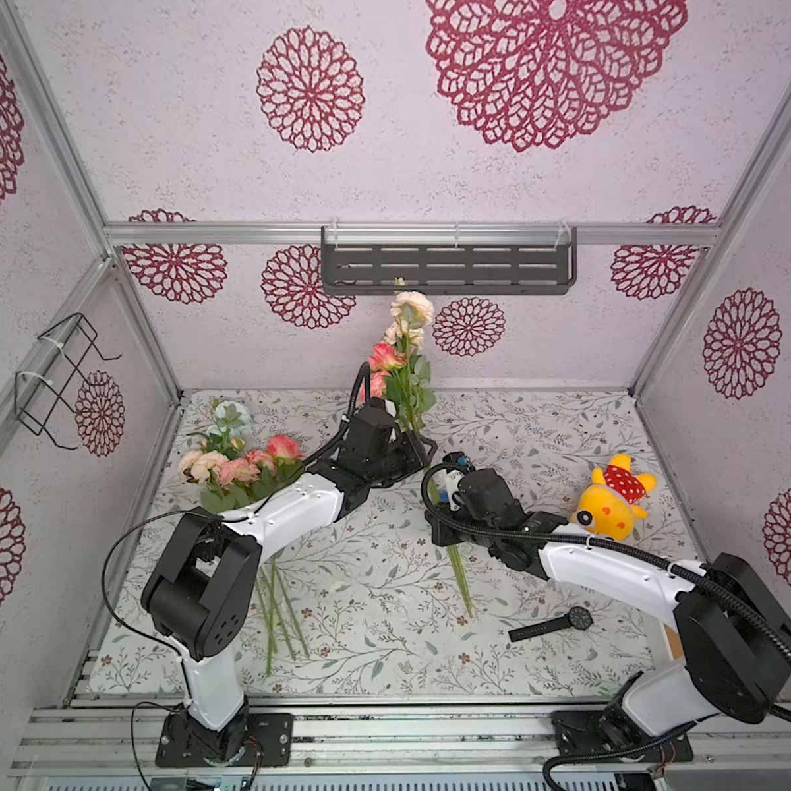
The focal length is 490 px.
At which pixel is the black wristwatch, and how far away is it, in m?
(579, 617), 0.873 m
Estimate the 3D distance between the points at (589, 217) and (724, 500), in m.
0.622
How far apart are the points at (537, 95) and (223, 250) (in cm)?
62.7
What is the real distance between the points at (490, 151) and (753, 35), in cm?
40.0
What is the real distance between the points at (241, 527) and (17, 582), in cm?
49.0
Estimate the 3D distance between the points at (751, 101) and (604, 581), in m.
0.825
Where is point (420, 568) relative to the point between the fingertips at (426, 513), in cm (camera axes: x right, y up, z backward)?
-0.7, -11.3, -5.3
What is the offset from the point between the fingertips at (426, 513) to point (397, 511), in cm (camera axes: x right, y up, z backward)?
-4.9, -1.6, -13.9
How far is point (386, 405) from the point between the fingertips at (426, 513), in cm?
20.7
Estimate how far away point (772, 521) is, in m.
0.865
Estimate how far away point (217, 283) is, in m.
1.045
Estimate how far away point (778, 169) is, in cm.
83.8
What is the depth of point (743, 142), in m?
0.844
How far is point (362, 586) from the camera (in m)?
0.918
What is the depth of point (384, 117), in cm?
80.9
